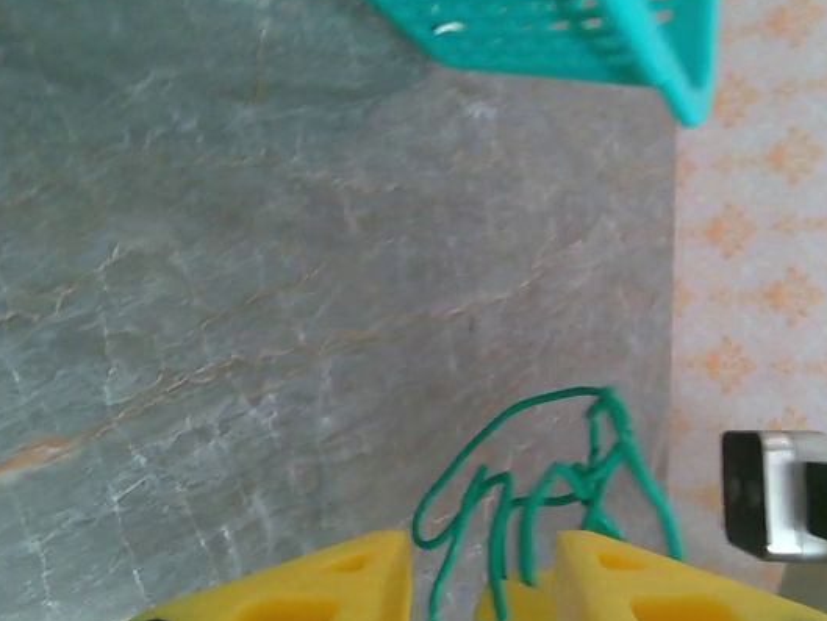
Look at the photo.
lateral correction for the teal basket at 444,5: Left.
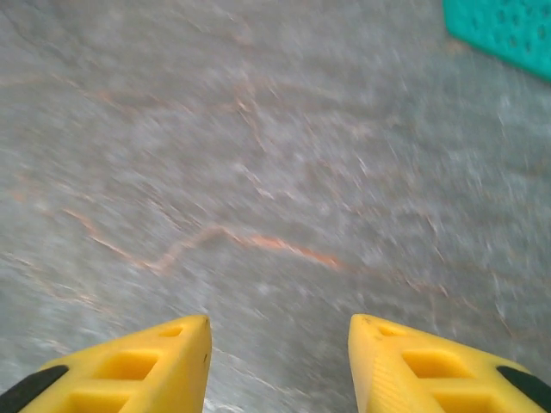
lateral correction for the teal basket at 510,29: Right.
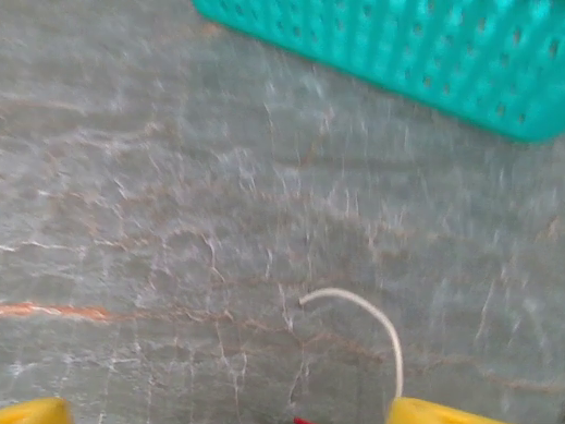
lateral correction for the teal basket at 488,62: Right.
